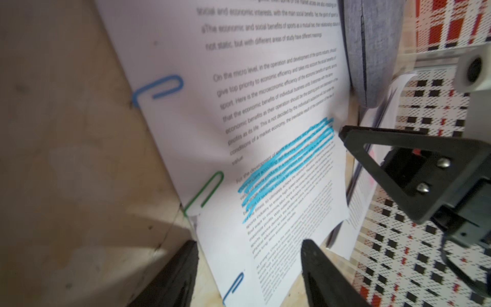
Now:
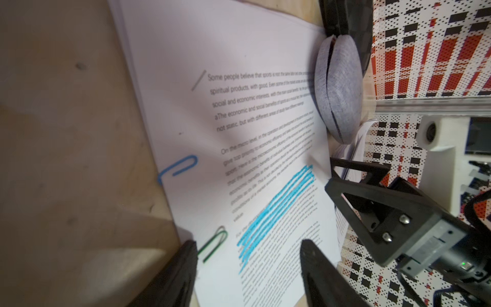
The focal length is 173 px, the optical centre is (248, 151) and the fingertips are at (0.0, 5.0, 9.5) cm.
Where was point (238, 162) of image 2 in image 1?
[235, 95]
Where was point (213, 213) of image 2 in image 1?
[207, 151]
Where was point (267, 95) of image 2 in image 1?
[270, 13]
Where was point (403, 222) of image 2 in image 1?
[442, 166]
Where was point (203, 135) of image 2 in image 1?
[188, 51]
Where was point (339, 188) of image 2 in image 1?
[361, 140]
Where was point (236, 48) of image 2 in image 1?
out of view
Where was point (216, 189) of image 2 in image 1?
[209, 125]
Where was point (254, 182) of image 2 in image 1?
[255, 123]
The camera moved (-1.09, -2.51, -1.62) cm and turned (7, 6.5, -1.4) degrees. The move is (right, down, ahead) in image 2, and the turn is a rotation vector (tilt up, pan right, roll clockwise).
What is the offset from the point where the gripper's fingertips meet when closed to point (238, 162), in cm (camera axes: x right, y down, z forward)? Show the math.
Match in image 1: (235, 95)
Lens distortion: small, but non-square pixels can throw off triangulation
Depth by eye ≈ 11.9 cm
Right of the camera = (x - centre x) * depth / focal length = (238 - 248) * 11.9 / 173 = -0.7 cm
Down from the camera = (y - centre y) * depth / focal length = (162 - 151) * 11.9 / 173 = 0.8 cm
Offset = (right, down, depth) - fingertips = (-0.7, 0.8, 11.9) - (0.0, 5.0, 9.5) = (-0.7, -4.2, 2.4) cm
Between the fingers? no
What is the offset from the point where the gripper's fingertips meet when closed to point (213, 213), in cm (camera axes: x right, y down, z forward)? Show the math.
Match in image 1: (207, 151)
Lens distortion: small, but non-square pixels can throw off triangulation
Depth by eye ≈ 10.9 cm
Right of the camera ≈ -2.2 cm
Down from the camera ≈ 3.6 cm
Offset = (right, down, depth) - fingertips = (-2.2, 3.6, 10.9) - (0.0, 5.0, 9.5) = (-2.2, -1.4, 1.4) cm
Between the fingers? no
